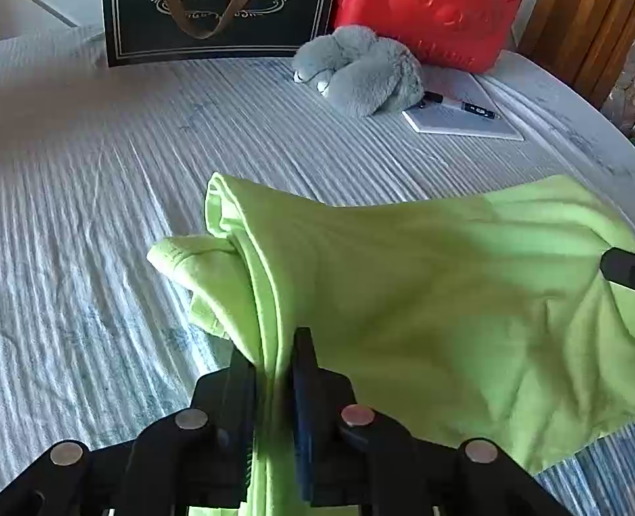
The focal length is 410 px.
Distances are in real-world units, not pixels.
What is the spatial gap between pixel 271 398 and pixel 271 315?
0.023 m

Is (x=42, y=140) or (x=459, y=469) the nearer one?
(x=459, y=469)

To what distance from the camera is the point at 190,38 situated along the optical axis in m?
0.420

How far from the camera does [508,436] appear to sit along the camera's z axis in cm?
16.4

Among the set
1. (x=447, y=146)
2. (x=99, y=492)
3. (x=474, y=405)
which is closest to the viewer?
(x=99, y=492)

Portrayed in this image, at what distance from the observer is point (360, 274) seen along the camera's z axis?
6.21 inches

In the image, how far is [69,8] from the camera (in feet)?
1.870

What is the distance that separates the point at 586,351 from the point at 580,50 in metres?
1.169

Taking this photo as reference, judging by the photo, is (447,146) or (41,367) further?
(447,146)

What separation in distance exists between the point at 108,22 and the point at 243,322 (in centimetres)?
44.1

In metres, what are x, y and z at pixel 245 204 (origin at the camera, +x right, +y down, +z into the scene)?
(-0.025, -0.019, 0.142)

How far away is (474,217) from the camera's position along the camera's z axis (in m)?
0.215

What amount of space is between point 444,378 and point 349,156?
27.0cm

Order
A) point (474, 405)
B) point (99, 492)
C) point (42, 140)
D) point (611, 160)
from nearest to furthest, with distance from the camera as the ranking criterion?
point (99, 492) → point (474, 405) → point (42, 140) → point (611, 160)

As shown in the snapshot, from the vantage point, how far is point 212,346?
246 mm

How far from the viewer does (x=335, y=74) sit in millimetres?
418

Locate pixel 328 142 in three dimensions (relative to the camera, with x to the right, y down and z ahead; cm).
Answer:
(1.2, -11.5, 39.4)

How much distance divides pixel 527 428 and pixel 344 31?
43.6cm

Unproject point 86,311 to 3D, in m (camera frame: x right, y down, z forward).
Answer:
(-0.152, 0.038, 0.236)

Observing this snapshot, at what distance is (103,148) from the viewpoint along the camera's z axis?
1.075ft

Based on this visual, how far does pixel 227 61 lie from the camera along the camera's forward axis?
1.505ft

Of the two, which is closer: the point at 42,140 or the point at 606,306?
the point at 606,306

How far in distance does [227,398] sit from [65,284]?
0.727 ft
